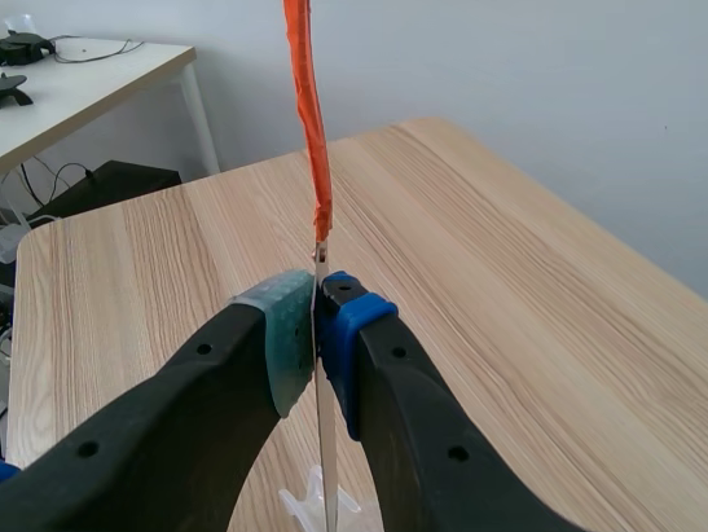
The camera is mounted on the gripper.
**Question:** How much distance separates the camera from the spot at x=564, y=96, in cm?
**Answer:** approximately 89.5 centimetres

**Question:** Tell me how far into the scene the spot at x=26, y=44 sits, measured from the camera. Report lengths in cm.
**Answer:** approximately 118.1 centimetres

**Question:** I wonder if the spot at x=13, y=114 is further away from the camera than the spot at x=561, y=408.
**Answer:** yes

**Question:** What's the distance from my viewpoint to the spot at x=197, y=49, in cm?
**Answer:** approximately 120.7 centimetres

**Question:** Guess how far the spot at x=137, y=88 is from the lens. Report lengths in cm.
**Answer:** approximately 108.3 centimetres

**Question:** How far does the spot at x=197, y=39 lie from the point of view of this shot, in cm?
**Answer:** approximately 118.6 centimetres

